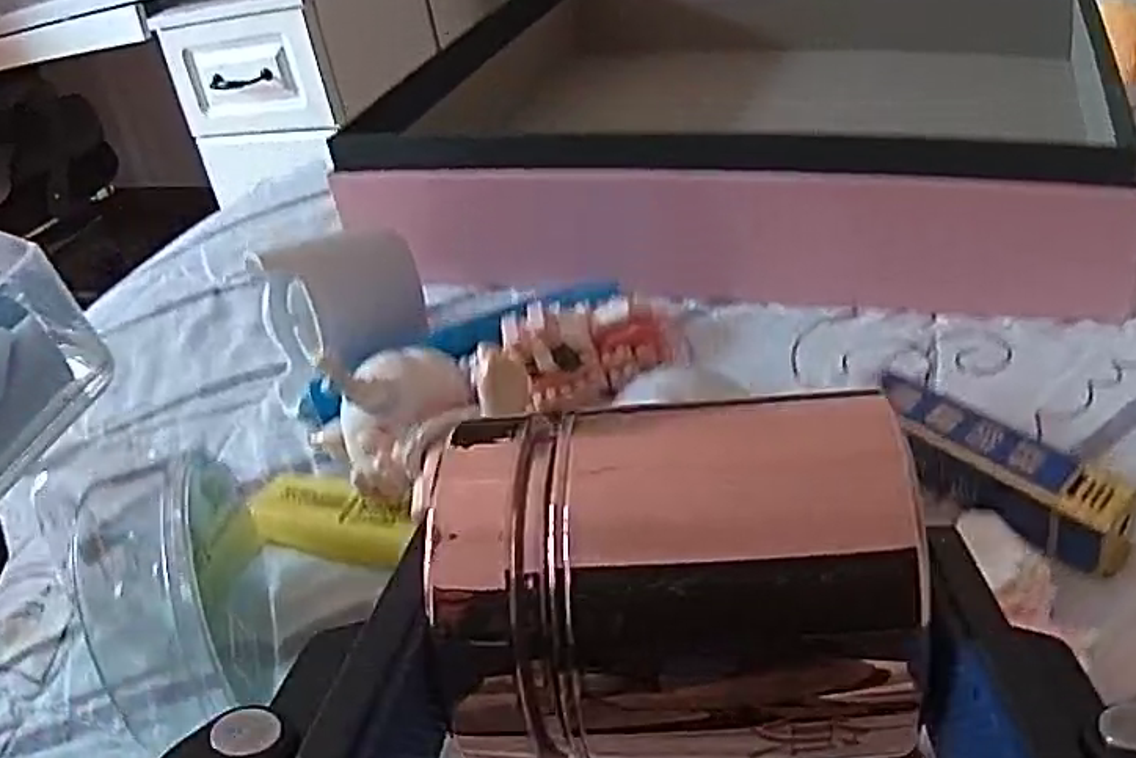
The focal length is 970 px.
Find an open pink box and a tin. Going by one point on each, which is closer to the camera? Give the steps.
Open pink box: pixel (749, 190), depth ≈ 28.8 cm
Tin: pixel (678, 590), depth ≈ 9.1 cm
Comparison: 9.1 < 28.8
Closer: tin
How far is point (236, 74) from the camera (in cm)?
115.3
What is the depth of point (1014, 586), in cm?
17.6
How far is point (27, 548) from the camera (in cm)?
24.0
